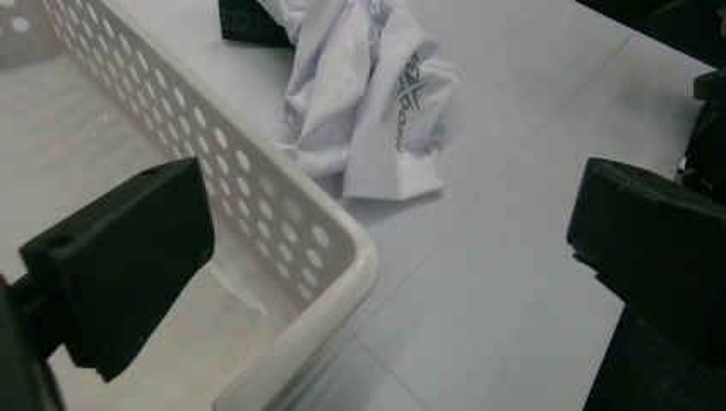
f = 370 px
Based on this photo, what's the distance between pixel (209, 31) and pixel (172, 129) (inches)? approximately 6.6 in
What distance is there between pixel (79, 81) and pixel (261, 50) (inches)? approximately 5.1 in
So how far away from us is pixel (209, 31) in this picture (inches)? approximately 12.2 in
What's the range from the camera to pixel (500, 142) (inches)? approximately 11.8 in
